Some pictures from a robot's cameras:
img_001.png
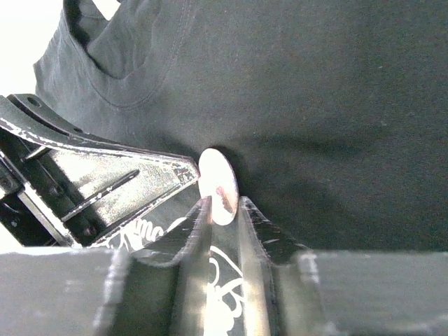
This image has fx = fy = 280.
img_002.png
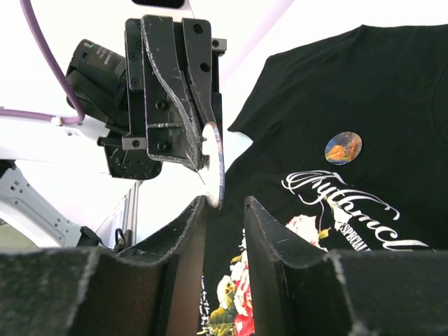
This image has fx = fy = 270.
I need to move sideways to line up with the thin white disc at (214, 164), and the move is 5mm to the left.
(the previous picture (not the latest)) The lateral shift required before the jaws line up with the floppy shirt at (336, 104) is 37mm to the right.
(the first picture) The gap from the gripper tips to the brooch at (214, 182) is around 11mm.
